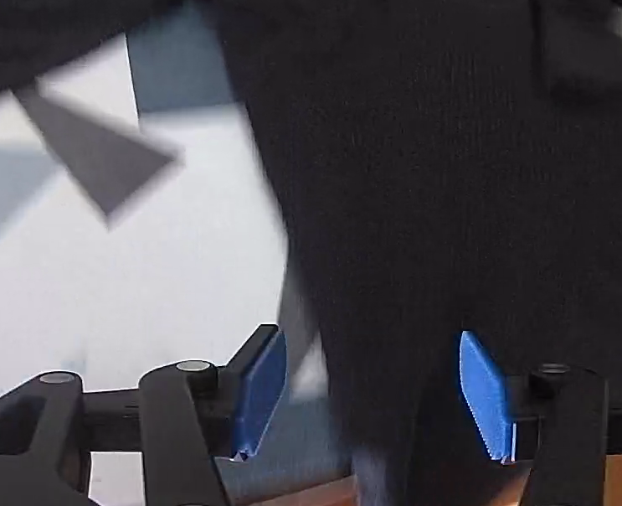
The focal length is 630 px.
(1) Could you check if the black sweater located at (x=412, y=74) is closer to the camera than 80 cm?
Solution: yes
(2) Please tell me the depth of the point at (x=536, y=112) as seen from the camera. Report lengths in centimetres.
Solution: about 33.6 cm
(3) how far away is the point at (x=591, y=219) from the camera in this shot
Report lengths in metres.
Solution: about 0.293 m
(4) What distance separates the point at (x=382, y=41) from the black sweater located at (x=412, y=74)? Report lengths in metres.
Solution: about 0.031 m
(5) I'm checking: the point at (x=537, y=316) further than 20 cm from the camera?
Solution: yes
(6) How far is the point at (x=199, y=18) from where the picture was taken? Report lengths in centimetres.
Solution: about 35.8 cm
